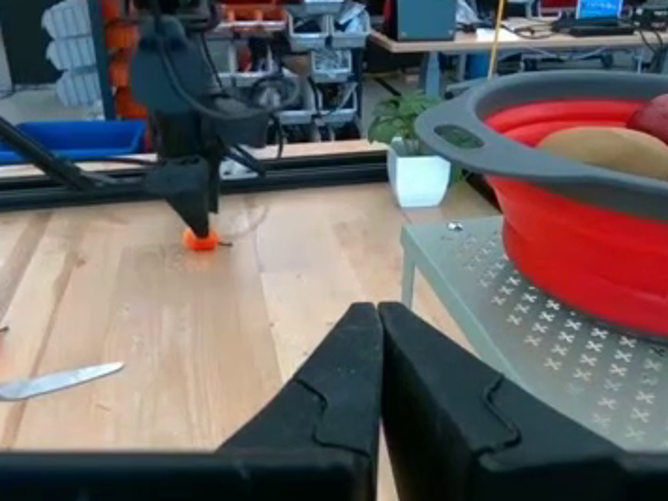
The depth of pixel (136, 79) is 0.485 meters.
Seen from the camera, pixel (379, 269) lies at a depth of 0.629 meters.
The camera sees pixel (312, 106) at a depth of 2.577 meters.
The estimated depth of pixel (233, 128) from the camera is 0.577 meters.
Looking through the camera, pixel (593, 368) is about 0.245 meters away.
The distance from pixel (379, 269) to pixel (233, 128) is 0.204 meters.
